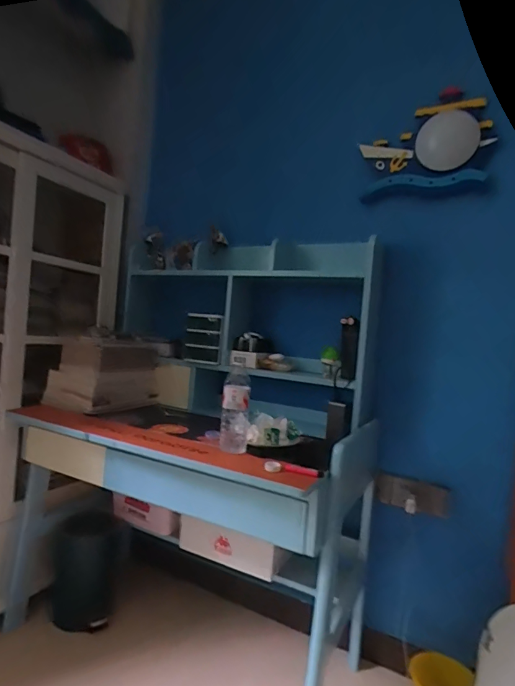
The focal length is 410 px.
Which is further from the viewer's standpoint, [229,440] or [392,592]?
[392,592]

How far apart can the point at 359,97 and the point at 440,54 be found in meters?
0.218

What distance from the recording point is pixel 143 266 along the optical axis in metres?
1.636

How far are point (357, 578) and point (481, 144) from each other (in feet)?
4.293

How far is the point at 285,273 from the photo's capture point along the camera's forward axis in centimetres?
129.9

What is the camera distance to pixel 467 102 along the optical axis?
1.161 m

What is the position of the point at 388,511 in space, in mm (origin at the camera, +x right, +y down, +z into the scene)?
(398, 514, 1263)

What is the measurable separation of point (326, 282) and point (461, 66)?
67.1 cm

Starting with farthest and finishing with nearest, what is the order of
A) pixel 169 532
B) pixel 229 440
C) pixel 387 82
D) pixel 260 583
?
pixel 169 532
pixel 260 583
pixel 387 82
pixel 229 440

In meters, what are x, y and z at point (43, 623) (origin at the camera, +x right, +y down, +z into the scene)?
(-0.670, 0.878, 1.298)

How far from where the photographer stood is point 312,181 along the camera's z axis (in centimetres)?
164.3

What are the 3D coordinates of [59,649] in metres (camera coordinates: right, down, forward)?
(-0.587, 0.911, 1.230)

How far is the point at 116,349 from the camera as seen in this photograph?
53.81 inches

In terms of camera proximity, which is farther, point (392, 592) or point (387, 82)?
point (392, 592)

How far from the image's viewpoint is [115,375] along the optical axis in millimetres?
1339

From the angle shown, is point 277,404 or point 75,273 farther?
point 75,273

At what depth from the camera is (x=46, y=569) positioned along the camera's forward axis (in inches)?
53.96

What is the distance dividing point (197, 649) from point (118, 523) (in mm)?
467

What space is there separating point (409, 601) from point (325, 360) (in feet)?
2.465

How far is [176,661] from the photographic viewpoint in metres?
1.229

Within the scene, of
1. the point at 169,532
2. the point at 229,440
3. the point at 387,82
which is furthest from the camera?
the point at 169,532

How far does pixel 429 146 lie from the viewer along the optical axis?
3.854 feet

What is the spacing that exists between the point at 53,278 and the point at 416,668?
5.404 ft
